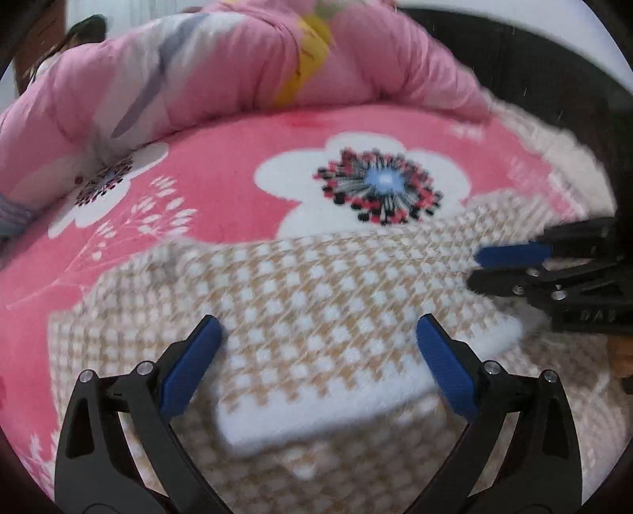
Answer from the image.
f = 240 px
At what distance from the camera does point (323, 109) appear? 34.9 cm or so.
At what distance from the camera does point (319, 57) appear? 28.1 cm or so.
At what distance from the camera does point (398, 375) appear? 9.7 cm or so.
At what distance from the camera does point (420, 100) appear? 37.4 cm or so.
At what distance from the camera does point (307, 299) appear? 12.7 cm or so.
